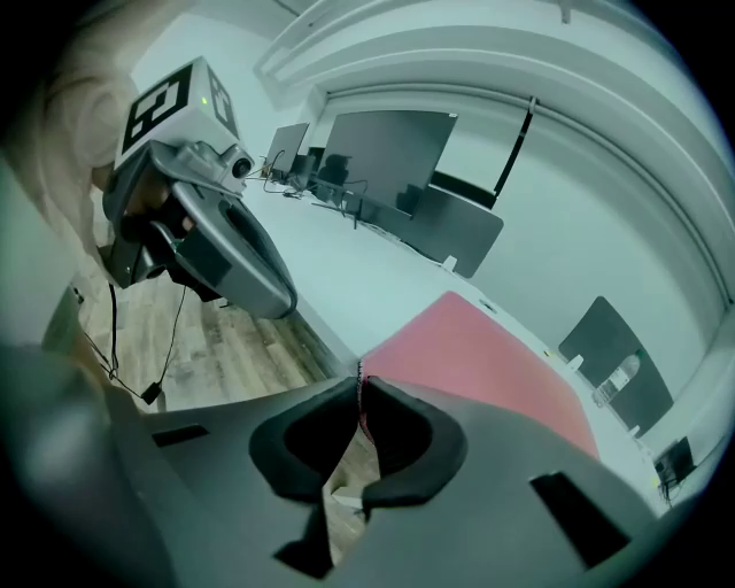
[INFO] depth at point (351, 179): 63.0 cm
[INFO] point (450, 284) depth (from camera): 47.2 cm
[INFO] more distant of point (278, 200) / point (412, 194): point (278, 200)
